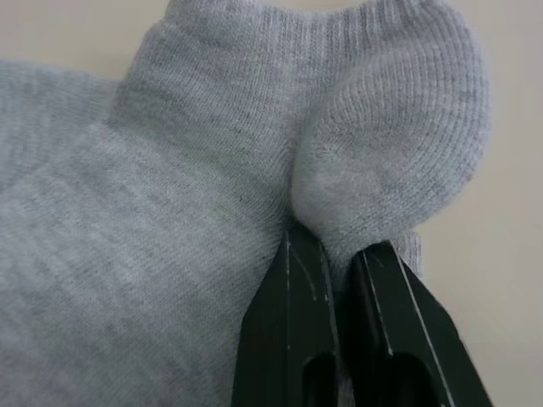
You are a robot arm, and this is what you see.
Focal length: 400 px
Query: i need the depth for the spot at x=169, y=114
a: 20.0 cm
b: 41.5 cm
c: 9.7 cm
Result: c
Query: i need the depth for the spot at x=360, y=401
a: 3.5 cm
b: 1.8 cm
c: 6.6 cm
d: 1.0 cm
Result: c
Query: i need the depth for the spot at x=29, y=78
a: 18.3 cm
b: 32.3 cm
c: 10.3 cm
Result: c
Query: i need the depth for the spot at x=104, y=261
a: 8.4 cm
b: 14.3 cm
Result: a
Query: i need the depth for the spot at x=426, y=179
a: 7.0 cm
b: 4.2 cm
c: 2.5 cm
Result: a
